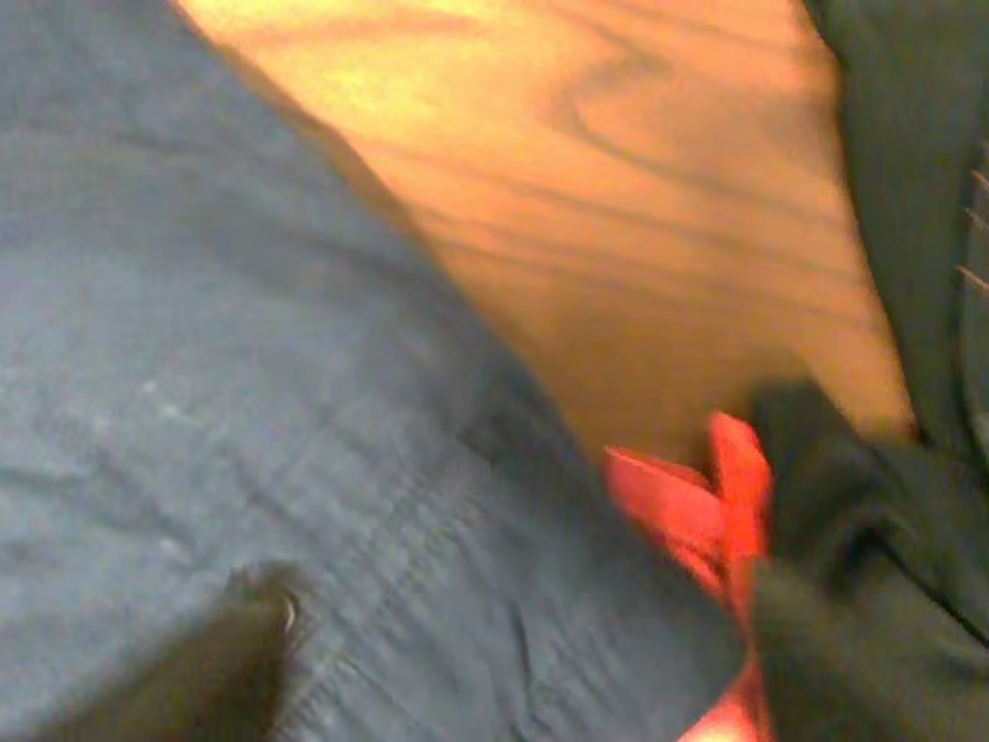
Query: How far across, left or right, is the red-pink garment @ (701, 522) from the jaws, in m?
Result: Right: 0.056 meters.
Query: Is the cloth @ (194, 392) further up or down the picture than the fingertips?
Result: Up.
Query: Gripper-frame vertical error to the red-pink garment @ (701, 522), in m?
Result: Down: 0.056 meters.
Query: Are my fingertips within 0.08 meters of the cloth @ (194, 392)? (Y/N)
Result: N.
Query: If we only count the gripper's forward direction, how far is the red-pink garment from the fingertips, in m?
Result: Around 0.095 meters.
